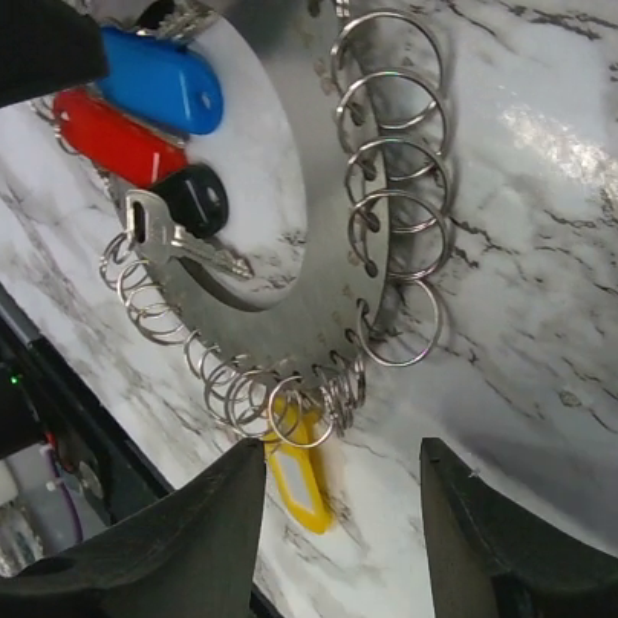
Input: If the items were numbered upward starting from the bottom of the picture, which of the separate blue-tagged key at (158,80) or the silver key at (158,237) gets the smaller number?
[A] the silver key
[B] the separate blue-tagged key
Output: A
Input: If a gradient fades the image to black at its bottom edge, which of the silver key at (158,237) or the red tag at (118,144) would be dimmed more?
[A] the red tag
[B] the silver key
Output: B
Input: If I poke the silver key at (158,237) on its right side, will it slide toward the centre of the photo?
[A] yes
[B] no
Output: B
